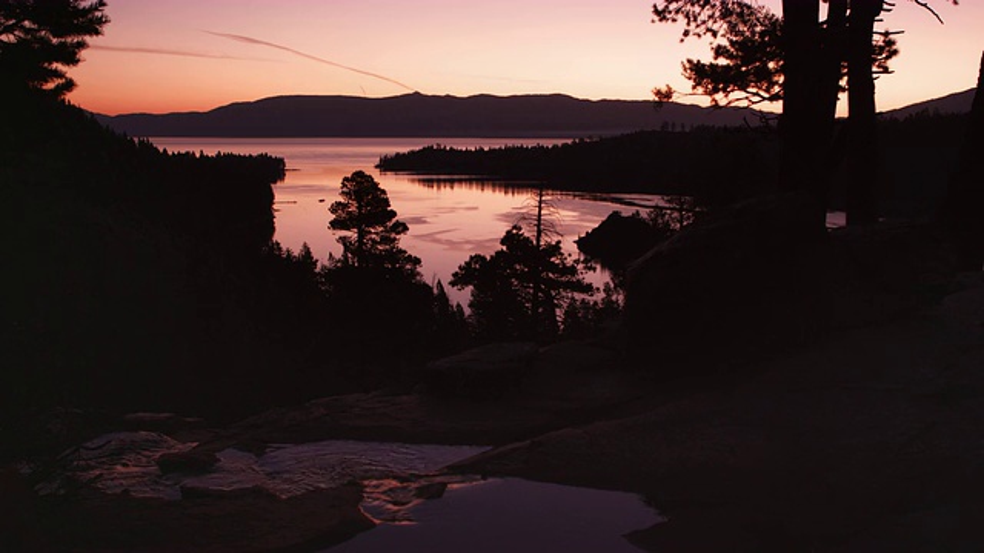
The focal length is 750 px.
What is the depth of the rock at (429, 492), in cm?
632.4
